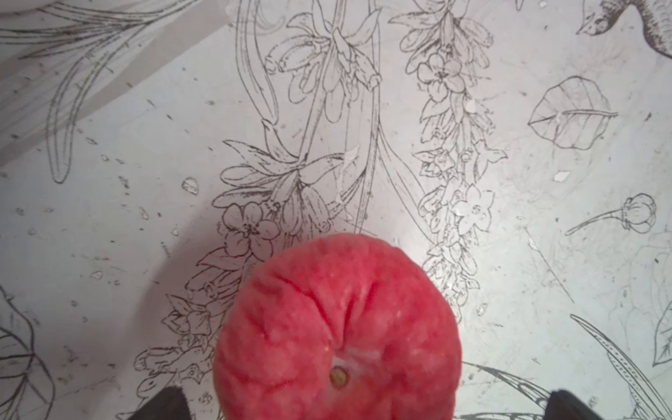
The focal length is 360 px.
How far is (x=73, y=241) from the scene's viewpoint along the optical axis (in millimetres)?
137

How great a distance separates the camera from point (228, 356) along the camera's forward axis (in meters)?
0.093

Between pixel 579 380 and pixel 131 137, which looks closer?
pixel 131 137

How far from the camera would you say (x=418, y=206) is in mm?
155

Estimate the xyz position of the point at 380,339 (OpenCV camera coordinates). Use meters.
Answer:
(0.011, 0.030, 0.089)

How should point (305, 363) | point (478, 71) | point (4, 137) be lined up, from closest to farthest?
point (305, 363), point (4, 137), point (478, 71)

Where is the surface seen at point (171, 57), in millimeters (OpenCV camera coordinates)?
(-60, -53, 141)

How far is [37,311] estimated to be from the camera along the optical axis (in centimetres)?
13.6

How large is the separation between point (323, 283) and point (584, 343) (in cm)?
15.2

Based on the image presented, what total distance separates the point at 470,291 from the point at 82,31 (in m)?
0.178

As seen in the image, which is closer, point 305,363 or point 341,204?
point 305,363

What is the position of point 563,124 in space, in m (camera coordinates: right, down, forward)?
(0.109, -0.038, 0.164)

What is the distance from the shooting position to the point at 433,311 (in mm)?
94

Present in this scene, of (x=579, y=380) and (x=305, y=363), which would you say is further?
(x=579, y=380)

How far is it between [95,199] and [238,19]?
0.266 feet

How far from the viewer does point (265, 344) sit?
0.293 ft

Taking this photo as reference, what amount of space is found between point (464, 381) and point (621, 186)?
119mm

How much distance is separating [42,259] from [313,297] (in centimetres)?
10.6

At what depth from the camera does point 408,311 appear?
9.1 centimetres

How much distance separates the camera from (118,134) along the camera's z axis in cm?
13.9

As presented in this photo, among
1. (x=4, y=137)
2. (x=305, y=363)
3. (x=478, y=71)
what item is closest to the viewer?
(x=305, y=363)

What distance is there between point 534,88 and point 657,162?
0.079 m

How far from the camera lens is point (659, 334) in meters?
0.174
